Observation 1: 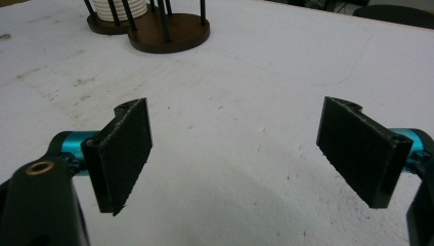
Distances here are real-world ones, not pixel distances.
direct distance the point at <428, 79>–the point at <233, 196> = 22.2 centimeters
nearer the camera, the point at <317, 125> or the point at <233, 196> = the point at <233, 196>
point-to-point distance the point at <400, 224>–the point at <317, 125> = 7.7 centimeters
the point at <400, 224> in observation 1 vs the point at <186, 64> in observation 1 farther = the point at <186, 64> in observation 1
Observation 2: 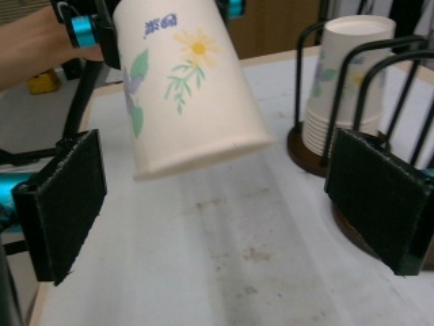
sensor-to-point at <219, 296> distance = 22.2 centimeters
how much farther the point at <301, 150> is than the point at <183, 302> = 11.3 centimeters
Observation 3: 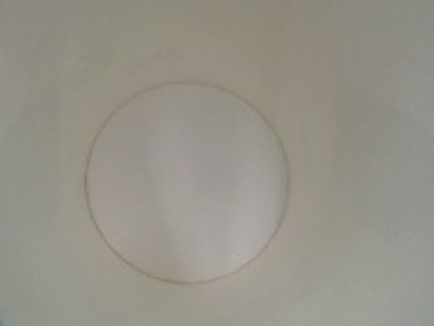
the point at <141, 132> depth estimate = 11.5 centimeters
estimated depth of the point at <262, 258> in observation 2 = 24.4 centimeters
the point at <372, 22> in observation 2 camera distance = 26.2 centimeters
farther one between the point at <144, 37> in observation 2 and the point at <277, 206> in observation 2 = the point at <277, 206> in observation 2
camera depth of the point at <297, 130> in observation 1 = 16.8 centimeters
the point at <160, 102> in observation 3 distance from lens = 11.5 centimeters
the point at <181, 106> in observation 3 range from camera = 11.5 centimeters
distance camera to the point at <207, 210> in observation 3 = 11.8 centimeters
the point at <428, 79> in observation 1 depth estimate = 20.9 centimeters
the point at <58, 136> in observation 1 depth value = 8.1 centimeters
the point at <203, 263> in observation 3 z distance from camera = 11.5 centimeters
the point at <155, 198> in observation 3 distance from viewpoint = 11.7 centimeters
